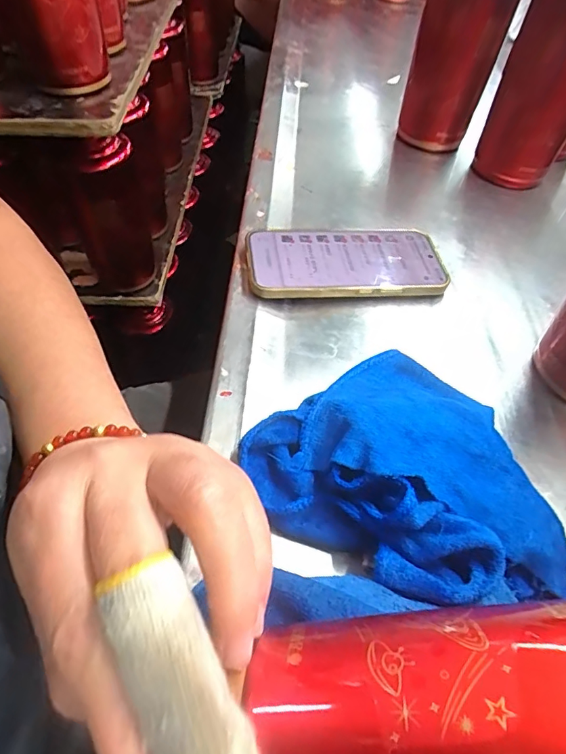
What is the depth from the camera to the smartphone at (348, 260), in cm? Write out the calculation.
Edge pixels: (246, 263), (443, 265)
True size across the view ≈ 16.3 cm
Size in pixels = sqrt((443 - 246)^2 + (265 - 263)^2) = 197 px
Focal length ≈ 480 px
Depth = focal length * true size / size in pixels = 480 * 16.3 / 197 = 39.7 cm
